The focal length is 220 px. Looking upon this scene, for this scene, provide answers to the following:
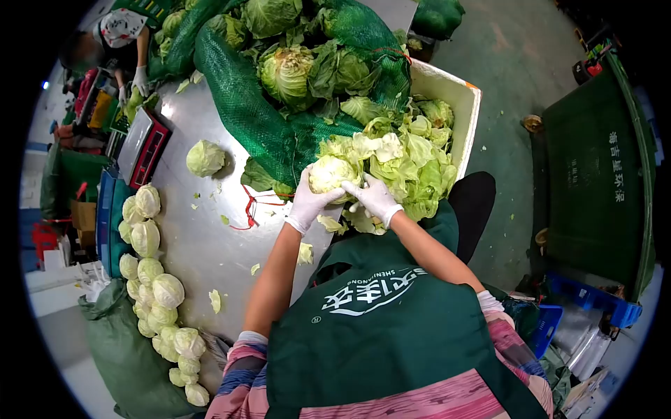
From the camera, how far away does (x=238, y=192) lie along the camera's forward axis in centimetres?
58.2

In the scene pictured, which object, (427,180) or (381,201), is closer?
(381,201)

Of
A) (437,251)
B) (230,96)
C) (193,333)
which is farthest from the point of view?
(193,333)

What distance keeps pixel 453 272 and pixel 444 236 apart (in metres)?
0.164

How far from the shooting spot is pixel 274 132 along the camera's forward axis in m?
0.457

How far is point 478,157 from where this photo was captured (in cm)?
122.8

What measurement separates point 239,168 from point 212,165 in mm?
89

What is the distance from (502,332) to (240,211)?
66.0cm

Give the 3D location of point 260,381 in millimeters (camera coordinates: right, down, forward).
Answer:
(-92, 185, 168)

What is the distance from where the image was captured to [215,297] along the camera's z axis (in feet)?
1.935

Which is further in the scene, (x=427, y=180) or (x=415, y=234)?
(x=427, y=180)

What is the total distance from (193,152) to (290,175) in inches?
12.43

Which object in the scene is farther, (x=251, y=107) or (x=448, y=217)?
(x=448, y=217)

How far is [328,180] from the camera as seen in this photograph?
44.2 cm

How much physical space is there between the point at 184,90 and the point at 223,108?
0.550 m

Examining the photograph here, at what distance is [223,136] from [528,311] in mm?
1647

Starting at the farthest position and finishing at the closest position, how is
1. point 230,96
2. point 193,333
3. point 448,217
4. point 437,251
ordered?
point 193,333 > point 448,217 > point 230,96 > point 437,251

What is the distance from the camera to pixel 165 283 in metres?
0.518

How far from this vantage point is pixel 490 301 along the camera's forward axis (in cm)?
25.6

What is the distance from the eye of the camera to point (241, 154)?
1.918ft

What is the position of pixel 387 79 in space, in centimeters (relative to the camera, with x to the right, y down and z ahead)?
(12.0, -37.0, 50.1)

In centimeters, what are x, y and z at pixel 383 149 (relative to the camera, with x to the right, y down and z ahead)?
(10.8, -17.6, 56.3)

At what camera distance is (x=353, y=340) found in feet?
0.611
